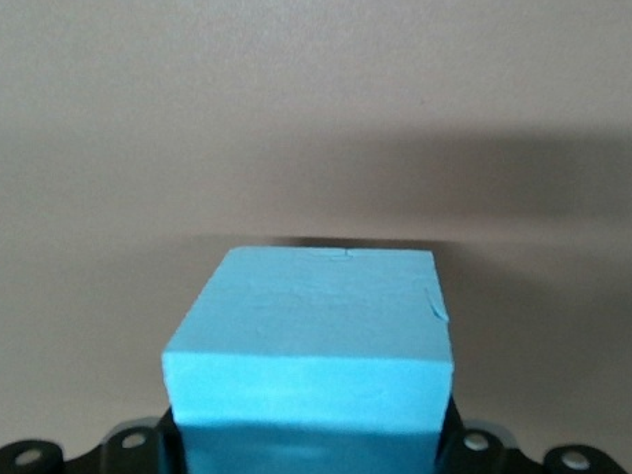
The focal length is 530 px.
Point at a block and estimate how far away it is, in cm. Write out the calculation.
Pixel: (308, 363)
Edge pixels: (166, 386), (451, 386)
Apparent size = 451 - 166 = 285 px
Actual size ≈ 6.1 cm
Depth = focal length × actual size / apparent size = 530 × 6.1 / 285 = 11.3 cm
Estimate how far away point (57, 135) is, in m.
0.206
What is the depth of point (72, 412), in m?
0.236
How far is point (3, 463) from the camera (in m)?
0.103
